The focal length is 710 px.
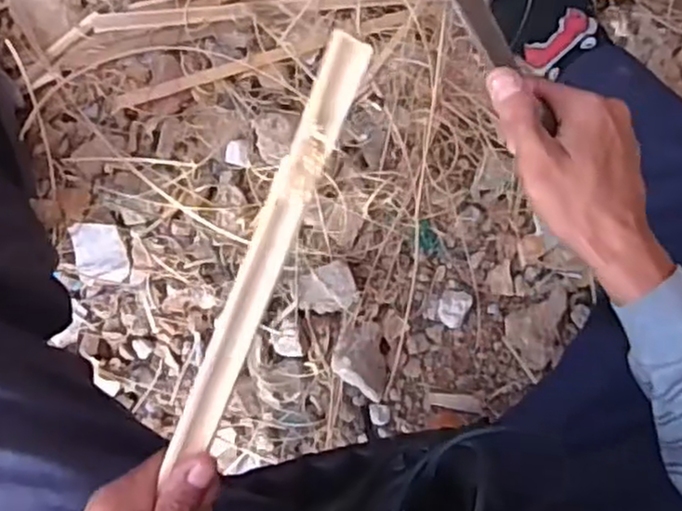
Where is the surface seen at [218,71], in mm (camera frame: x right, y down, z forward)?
(-159, -240, 918)

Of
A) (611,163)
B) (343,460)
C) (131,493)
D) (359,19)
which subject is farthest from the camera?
(359,19)

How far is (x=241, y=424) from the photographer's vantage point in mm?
919

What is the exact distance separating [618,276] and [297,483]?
388 mm

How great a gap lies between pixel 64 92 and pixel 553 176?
28.80 inches

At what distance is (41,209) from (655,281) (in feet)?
2.60

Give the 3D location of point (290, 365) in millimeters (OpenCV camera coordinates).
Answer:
(-65, 142, 912)

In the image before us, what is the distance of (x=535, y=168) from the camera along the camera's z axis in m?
0.43

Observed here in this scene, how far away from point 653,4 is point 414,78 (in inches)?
13.20

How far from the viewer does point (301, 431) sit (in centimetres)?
89.7

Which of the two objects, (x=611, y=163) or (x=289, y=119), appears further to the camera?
(x=289, y=119)

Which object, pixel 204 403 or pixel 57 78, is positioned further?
pixel 57 78

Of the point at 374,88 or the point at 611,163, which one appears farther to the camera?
the point at 374,88

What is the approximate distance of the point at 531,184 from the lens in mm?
434

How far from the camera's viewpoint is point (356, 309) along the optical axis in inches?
36.32

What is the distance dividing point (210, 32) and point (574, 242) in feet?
2.16

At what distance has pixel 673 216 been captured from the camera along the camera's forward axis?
2.372 ft

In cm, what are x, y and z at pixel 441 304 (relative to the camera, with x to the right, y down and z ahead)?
(13.2, 6.4, 92.4)

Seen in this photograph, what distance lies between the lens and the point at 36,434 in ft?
1.55

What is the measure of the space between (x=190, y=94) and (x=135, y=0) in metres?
0.15

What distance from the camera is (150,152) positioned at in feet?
3.14

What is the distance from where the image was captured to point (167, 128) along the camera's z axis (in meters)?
0.95

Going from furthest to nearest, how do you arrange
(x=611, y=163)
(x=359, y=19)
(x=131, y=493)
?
(x=359, y=19) → (x=611, y=163) → (x=131, y=493)
